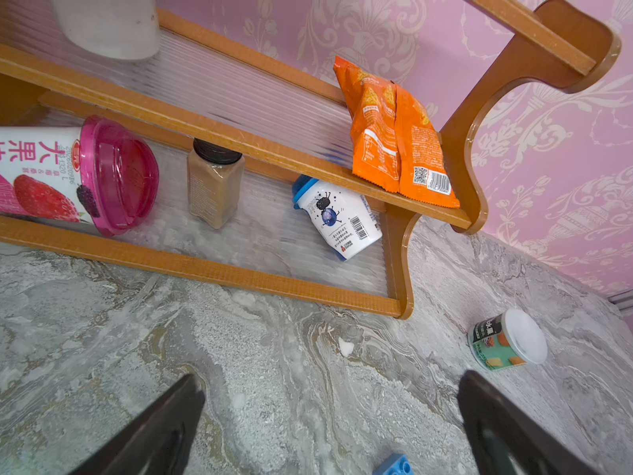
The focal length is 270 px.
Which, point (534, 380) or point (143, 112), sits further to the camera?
point (534, 380)

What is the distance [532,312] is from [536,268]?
0.468 feet

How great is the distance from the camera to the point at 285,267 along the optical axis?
0.340m

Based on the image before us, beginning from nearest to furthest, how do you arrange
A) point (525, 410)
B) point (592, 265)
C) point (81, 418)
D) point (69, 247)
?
point (81, 418) < point (69, 247) < point (525, 410) < point (592, 265)

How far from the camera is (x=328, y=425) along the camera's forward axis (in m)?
0.267

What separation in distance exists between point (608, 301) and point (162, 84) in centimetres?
98.6

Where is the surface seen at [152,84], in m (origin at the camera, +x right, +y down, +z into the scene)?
(-0.128, -0.113, 0.215)

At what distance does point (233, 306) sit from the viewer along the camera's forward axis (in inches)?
11.54

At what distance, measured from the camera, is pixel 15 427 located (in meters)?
0.198

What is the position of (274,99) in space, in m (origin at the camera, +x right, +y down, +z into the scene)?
(-0.041, -0.128, 0.265)

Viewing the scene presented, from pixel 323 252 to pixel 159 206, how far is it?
8.13 inches

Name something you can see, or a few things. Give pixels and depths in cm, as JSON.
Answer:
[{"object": "shelf", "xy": [208, 269], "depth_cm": 28.8}]

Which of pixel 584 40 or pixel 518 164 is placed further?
pixel 518 164

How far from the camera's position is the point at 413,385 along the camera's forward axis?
32.2cm

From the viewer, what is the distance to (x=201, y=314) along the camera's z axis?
27.8cm

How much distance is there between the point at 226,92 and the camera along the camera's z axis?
0.244 meters

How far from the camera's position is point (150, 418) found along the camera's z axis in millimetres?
75

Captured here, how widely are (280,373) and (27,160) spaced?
0.891 feet
